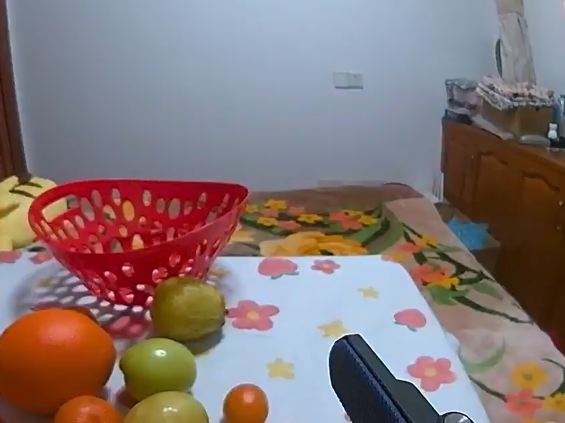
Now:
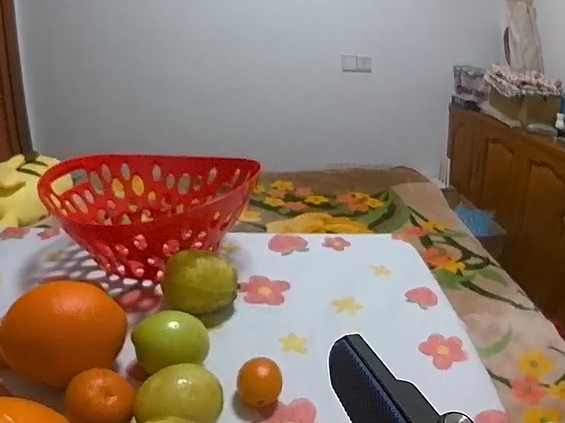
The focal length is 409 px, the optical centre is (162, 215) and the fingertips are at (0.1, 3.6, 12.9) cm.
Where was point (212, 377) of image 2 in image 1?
[198, 404]
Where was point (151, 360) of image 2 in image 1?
[138, 387]
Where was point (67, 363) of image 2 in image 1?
[55, 391]
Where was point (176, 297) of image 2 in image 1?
[164, 325]
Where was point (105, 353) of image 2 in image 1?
[93, 380]
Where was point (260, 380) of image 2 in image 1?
[246, 406]
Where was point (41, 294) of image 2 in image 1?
[30, 322]
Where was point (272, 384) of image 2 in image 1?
[258, 410]
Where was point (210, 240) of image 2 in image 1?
[198, 266]
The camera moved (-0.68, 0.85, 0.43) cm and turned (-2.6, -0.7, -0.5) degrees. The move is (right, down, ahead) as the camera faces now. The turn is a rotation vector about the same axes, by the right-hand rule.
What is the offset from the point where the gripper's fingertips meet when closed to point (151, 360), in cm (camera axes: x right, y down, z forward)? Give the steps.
Match in image 1: (138, 387)
Lens distortion: small
Corrected for the turn = (138, 387) rotated by (2.6, 0.7, 0.5) degrees = (142, 365)
Disparity in x = 142 - 151 = -9 px, too small to triangulate
Depth: about 27.2 cm
Right of the camera: about -0.8 cm
Down from the camera: about 10.1 cm
Offset = (right, down, depth) - fingertips = (-0.8, 10.1, 27.2) - (0.1, 3.6, 12.9) = (-0.9, 6.5, 14.3) cm
Between the fingers? no
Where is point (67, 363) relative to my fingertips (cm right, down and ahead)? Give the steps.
Match in image 1: (55, 391)
Lens distortion: too large to triangulate
Depth: about 25.2 cm
Right of the camera: about -6.3 cm
Down from the camera: about 9.8 cm
Offset = (right, down, depth) - fingertips = (-6.3, 9.8, 25.2) - (0.1, 3.6, 12.9) = (-6.4, 6.2, 12.3) cm
Between the fingers? no
